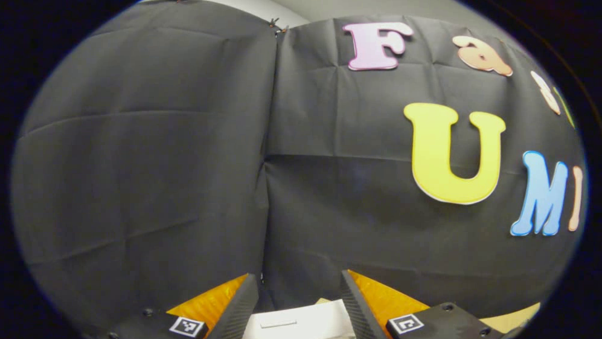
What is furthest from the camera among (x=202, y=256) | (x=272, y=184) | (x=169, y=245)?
(x=272, y=184)

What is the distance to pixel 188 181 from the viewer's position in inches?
21.13

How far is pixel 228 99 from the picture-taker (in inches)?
24.69

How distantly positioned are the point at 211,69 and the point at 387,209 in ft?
2.69

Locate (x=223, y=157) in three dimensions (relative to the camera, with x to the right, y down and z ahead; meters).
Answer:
(-0.265, -0.053, 0.626)

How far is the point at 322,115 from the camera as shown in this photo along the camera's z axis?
656 mm

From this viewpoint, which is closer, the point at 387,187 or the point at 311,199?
the point at 387,187

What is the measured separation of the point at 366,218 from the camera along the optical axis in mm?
581

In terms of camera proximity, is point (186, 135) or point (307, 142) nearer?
point (186, 135)

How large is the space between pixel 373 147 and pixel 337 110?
0.19m

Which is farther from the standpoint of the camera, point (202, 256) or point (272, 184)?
point (272, 184)

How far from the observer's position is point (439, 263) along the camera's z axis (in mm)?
447

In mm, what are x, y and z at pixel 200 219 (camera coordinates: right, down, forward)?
(-337, 181, 558)

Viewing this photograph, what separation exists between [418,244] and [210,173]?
2.414ft

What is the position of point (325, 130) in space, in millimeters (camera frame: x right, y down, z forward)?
(83, -155, 651)

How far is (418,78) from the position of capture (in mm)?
497

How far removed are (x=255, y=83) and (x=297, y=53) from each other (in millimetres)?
253

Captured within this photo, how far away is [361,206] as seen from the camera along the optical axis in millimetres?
589

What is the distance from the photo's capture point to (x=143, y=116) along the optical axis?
41.3 cm

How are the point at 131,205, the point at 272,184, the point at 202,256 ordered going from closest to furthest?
1. the point at 131,205
2. the point at 202,256
3. the point at 272,184

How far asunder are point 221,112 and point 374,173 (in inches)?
22.06

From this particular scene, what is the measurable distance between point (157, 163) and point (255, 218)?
0.43 m

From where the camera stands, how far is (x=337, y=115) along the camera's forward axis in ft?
2.07
